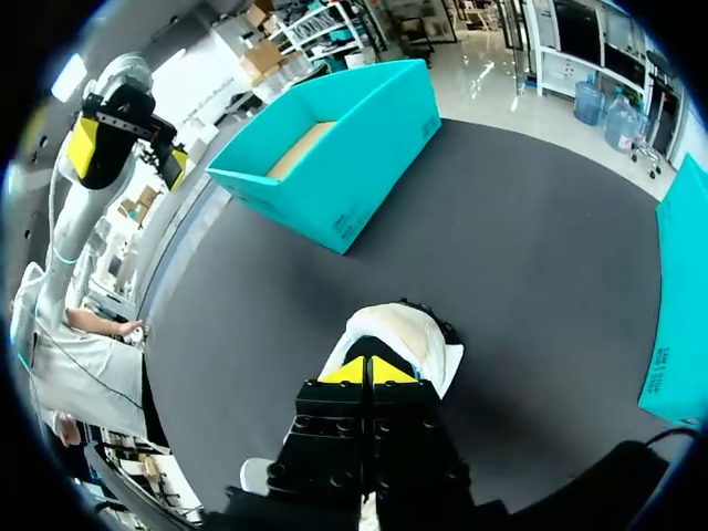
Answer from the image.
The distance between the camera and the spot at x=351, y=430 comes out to 0.063 metres.
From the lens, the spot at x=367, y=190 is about 0.281 metres away.
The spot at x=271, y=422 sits 0.242 metres from the camera.
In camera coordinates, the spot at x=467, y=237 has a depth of 0.248 metres.
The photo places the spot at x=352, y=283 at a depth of 0.280 metres.
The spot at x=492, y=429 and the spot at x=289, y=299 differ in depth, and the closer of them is the spot at x=492, y=429.
